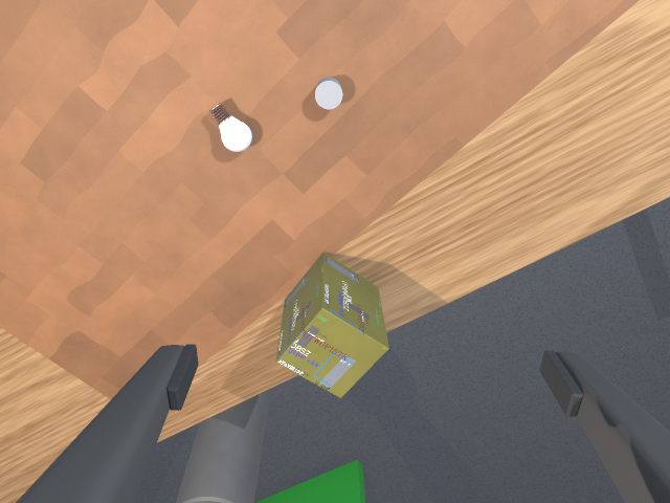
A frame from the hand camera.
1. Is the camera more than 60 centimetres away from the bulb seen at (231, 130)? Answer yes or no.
no
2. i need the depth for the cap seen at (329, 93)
35.1 centimetres
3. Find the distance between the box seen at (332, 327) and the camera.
35.4 centimetres
